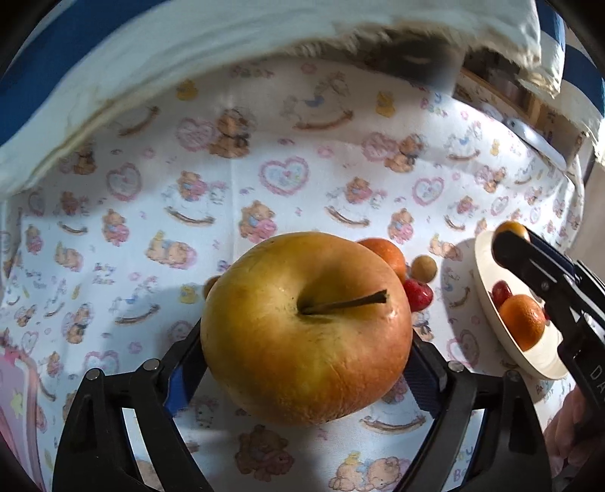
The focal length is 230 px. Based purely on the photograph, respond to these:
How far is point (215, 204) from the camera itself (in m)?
0.168

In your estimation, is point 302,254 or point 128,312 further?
point 128,312

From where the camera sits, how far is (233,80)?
10.8 centimetres

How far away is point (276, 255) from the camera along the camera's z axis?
86 mm

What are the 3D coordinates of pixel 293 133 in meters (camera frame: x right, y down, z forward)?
(-0.005, -0.079, 0.140)

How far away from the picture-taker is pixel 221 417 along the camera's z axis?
0.097 meters

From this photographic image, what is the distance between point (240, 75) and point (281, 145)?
0.057 metres

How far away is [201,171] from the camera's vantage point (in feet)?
0.492

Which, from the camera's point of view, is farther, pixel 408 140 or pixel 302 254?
pixel 408 140

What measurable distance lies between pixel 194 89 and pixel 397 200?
18.3 centimetres

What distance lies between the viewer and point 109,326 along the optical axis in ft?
0.392

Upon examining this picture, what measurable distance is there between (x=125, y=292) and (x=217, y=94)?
158mm

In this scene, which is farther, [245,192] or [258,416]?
[245,192]

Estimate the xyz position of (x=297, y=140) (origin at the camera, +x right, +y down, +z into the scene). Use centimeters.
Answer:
(-0.2, -7.6, 14.5)

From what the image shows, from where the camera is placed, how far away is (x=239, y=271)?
3.27 inches

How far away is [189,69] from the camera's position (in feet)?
0.319

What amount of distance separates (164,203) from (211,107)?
83 millimetres
